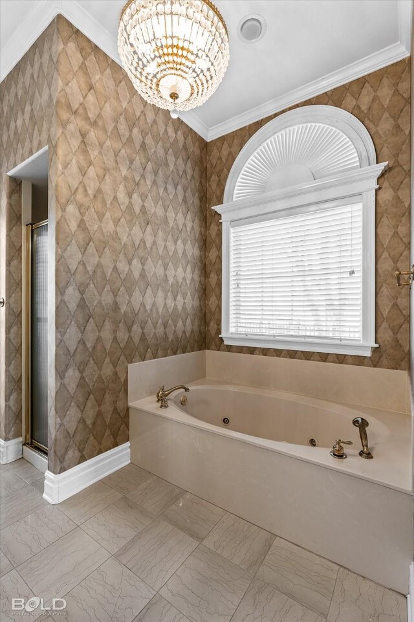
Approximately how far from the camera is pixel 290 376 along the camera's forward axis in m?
2.41

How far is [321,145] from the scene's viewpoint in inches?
91.6

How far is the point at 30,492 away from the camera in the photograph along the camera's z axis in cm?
179

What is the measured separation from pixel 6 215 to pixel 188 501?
7.64ft

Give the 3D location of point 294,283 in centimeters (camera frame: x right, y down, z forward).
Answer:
(72, -23, 242)

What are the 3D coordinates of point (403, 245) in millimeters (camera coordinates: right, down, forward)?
(1326, -441, 1960)

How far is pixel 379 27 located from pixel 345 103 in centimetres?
43

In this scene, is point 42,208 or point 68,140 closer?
point 68,140

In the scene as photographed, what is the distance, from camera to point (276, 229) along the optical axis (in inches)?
98.5

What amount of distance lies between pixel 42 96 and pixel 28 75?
1.02 feet

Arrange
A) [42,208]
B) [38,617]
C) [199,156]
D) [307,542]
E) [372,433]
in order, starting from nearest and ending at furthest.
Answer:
[38,617] → [307,542] → [372,433] → [42,208] → [199,156]

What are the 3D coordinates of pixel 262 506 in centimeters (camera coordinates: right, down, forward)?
(29, 102, 152)

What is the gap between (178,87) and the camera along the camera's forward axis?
131 cm

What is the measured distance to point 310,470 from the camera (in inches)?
54.1

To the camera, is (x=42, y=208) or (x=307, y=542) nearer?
(x=307, y=542)

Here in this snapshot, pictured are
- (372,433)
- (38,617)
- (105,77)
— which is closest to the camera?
(38,617)

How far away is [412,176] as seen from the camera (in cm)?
153

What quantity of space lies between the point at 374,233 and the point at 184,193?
1.60 metres

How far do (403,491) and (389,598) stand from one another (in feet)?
1.40

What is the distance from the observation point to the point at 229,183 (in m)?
2.77

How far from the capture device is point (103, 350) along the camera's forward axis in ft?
6.43

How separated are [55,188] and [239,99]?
179 cm

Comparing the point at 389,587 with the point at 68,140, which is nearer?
the point at 389,587
